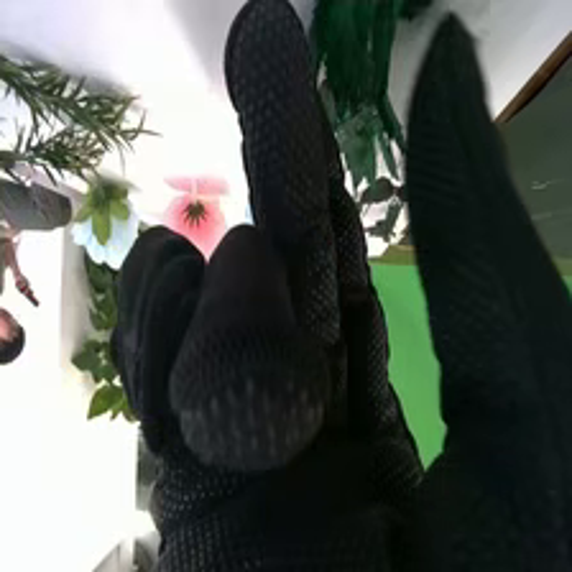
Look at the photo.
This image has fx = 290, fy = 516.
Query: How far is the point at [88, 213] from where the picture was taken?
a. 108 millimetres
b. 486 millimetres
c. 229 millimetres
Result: c. 229 millimetres
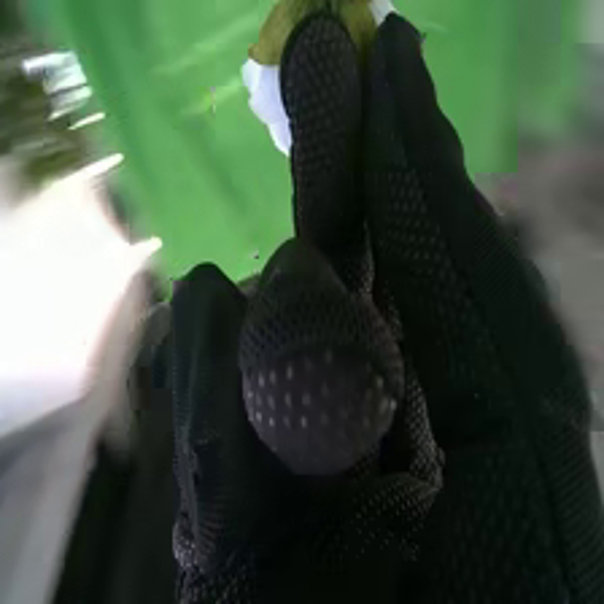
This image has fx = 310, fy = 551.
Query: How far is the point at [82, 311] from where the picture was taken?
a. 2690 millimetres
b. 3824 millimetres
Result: a. 2690 millimetres
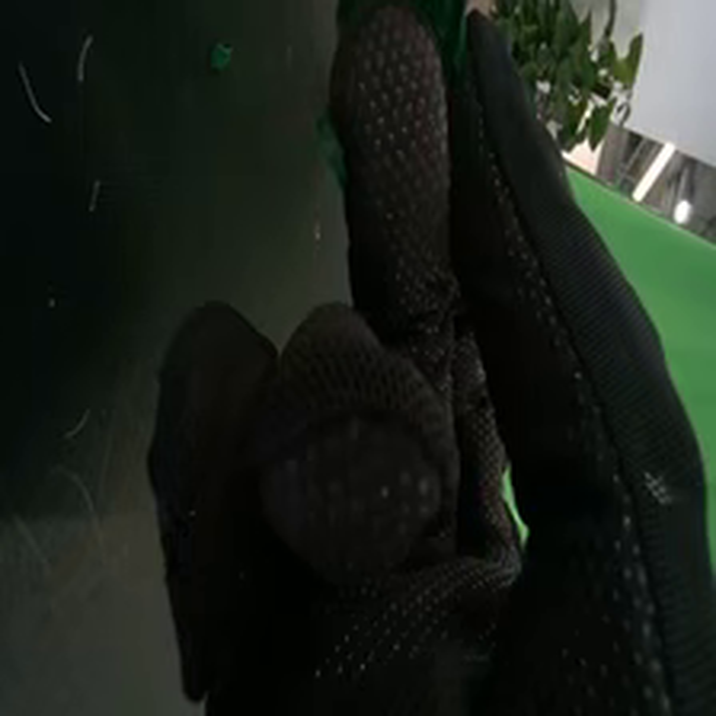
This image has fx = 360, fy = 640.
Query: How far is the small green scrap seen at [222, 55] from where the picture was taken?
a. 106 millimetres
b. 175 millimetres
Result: a. 106 millimetres
